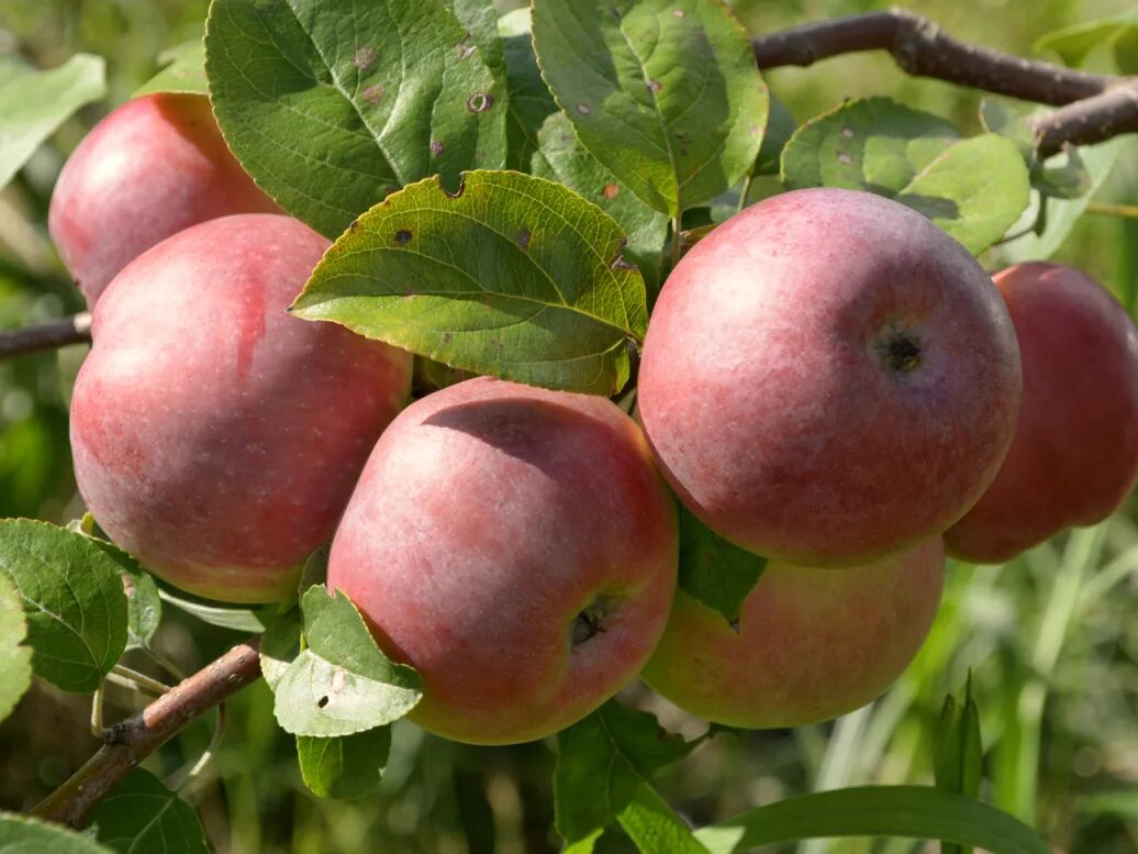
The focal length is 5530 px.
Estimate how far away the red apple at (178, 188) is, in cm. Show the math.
Endpoints: (50, 235), (227, 144)
Real size ~ 4.0 cm
Apparent size = sqrt((227 - 50)**2 + (235 - 144)**2) = 199 px
Distance from the camera = focal length * real size / apparent size = 5530 * 4.0 / 199 = 111.2 cm
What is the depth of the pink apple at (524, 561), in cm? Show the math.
Endpoints: (497, 379), (497, 745)
Real size ~ 6.7 cm
Apparent size = 745 - 379 = 366 px
Distance from the camera = focal length * real size / apparent size = 5530 * 6.7 / 366 = 101.2 cm
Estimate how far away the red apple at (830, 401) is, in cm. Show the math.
Endpoints: (637, 377), (1022, 377)
Real size ~ 7.0 cm
Apparent size = 1022 - 637 = 385 px
Distance from the camera = focal length * real size / apparent size = 5530 * 7.0 / 385 = 100.5 cm
